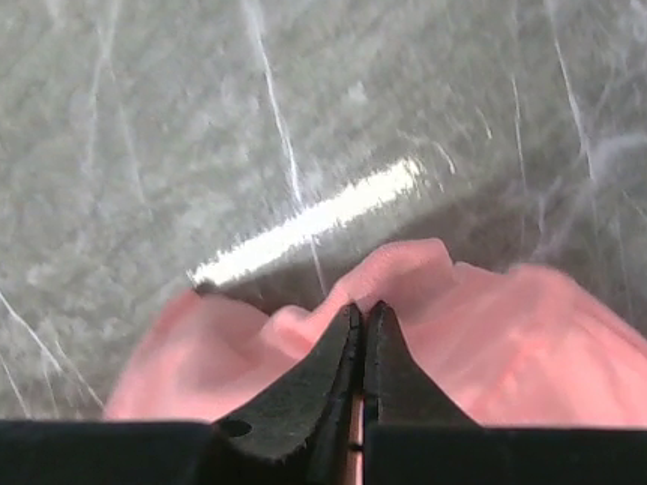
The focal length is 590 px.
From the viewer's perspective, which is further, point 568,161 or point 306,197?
point 306,197

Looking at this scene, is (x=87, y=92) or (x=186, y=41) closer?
(x=186, y=41)

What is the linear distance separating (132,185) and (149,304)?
5.8 centimetres

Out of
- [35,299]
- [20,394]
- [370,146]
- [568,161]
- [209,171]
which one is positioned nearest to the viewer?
[568,161]

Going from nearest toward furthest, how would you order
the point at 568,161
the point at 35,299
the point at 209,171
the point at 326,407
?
the point at 326,407 → the point at 568,161 → the point at 209,171 → the point at 35,299

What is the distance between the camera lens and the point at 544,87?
0.210 m

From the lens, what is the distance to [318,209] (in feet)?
0.831

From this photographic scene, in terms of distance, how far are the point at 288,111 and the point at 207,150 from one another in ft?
0.139

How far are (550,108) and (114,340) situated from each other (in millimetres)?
235

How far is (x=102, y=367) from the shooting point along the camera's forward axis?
12.50 inches

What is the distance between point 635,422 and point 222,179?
0.197 metres

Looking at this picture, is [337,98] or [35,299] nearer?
[337,98]

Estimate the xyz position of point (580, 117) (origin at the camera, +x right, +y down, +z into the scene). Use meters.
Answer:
(0.094, -0.046, 0.208)

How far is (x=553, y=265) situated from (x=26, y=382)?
0.937ft

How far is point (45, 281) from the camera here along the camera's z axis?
1.039 feet

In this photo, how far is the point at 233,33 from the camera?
0.813 ft

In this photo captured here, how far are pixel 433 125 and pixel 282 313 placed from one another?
0.324 ft

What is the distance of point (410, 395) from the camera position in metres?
0.088

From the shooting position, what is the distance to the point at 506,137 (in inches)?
8.61

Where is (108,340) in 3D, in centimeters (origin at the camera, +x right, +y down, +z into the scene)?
(-10.8, 5.0, 31.2)

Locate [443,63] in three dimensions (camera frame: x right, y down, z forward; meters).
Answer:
(0.046, -0.068, 0.221)

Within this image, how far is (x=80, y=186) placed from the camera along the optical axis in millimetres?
294

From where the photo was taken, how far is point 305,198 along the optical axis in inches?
10.01
